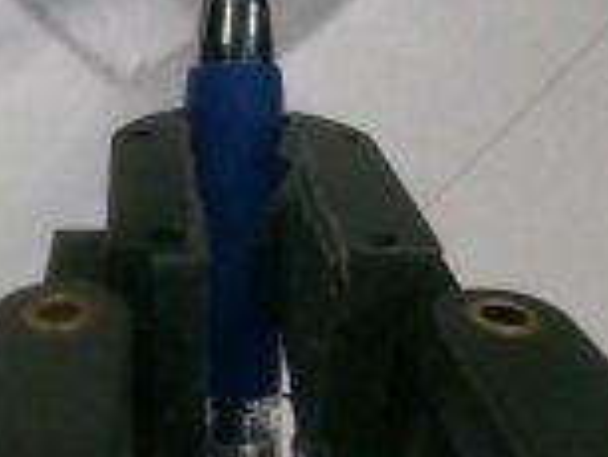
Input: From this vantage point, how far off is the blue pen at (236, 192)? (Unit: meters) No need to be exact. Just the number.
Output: 0.10
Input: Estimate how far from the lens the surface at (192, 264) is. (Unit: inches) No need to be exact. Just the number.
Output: 3
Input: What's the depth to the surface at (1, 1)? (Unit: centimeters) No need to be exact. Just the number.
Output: 27
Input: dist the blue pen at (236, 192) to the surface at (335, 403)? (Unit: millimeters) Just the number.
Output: 31
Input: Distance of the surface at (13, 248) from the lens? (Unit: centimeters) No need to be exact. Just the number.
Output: 22
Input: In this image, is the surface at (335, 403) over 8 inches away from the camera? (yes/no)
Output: no
